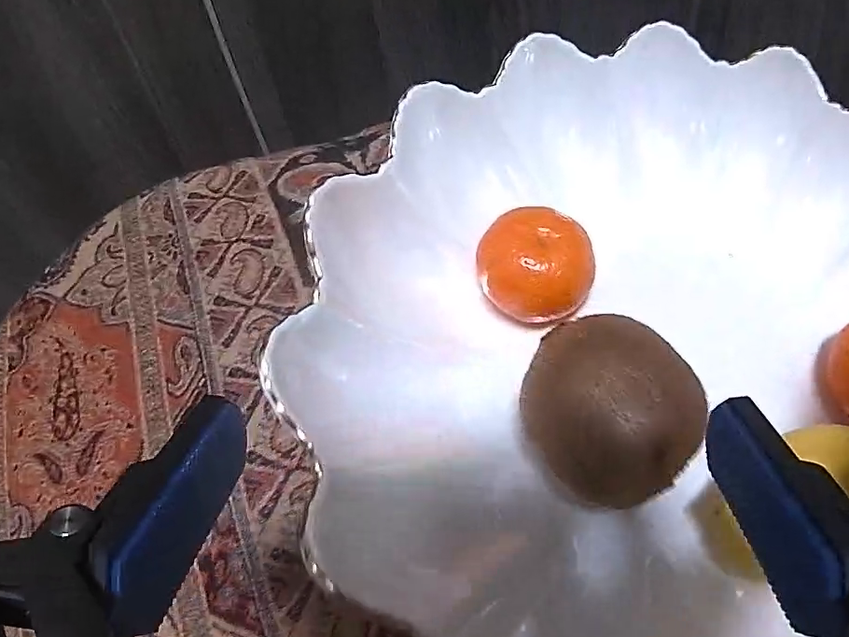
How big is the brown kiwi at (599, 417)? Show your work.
Physical size ≈ 5.4 cm
Endpoints: (549, 468), (671, 346)
Apparent size = √((671 − 549)² + (468 − 346)²) = 173 px
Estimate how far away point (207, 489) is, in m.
0.087
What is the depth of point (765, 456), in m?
0.084
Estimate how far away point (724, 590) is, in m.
0.158
